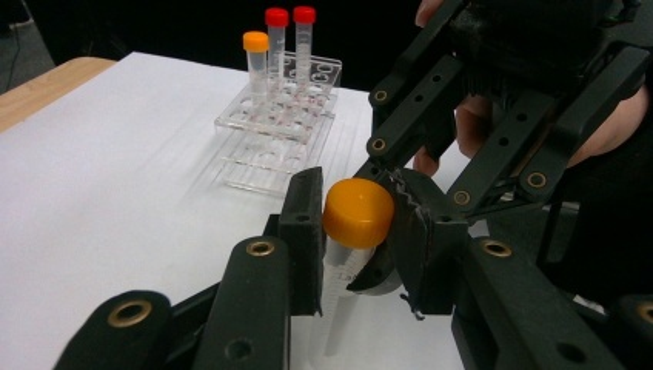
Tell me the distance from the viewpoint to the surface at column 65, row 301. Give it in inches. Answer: 8.9 inches.
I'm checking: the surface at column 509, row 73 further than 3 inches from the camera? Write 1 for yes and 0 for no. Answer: 1
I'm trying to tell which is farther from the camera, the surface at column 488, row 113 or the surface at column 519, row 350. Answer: The surface at column 488, row 113.
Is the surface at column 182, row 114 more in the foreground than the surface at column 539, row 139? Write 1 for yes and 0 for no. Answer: 0
